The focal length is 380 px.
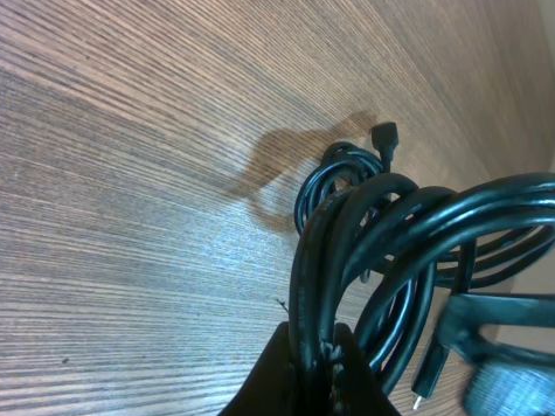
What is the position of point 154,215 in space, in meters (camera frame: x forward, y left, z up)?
(0.205, 0.063, -0.004)

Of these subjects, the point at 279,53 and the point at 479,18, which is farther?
the point at 479,18

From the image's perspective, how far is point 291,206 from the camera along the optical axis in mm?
268

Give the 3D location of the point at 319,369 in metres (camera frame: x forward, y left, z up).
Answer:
(0.077, -0.009, -0.033)

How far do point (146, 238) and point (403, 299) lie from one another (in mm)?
140

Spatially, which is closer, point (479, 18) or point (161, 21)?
point (161, 21)

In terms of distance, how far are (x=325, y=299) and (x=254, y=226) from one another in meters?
0.167

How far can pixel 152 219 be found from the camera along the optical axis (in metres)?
0.204

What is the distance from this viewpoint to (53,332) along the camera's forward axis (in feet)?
0.608

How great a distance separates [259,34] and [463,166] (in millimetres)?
332

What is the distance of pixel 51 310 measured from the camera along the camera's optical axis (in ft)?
0.599

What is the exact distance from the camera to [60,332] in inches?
7.37

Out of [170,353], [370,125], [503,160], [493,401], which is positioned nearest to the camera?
[493,401]

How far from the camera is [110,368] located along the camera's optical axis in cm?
20.7

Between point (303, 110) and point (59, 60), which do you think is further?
point (303, 110)

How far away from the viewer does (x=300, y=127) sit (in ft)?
0.848

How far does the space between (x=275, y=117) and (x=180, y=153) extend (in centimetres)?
6.8

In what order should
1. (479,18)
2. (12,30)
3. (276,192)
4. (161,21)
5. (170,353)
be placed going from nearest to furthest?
(12,30) < (161,21) < (170,353) < (276,192) < (479,18)

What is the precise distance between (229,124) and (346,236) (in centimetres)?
14.7

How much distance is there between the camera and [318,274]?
0.088 meters

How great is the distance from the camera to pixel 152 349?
22.1cm

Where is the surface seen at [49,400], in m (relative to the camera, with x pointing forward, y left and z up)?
(0.191, 0.108, -0.092)

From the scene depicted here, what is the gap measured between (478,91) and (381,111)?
0.201 metres
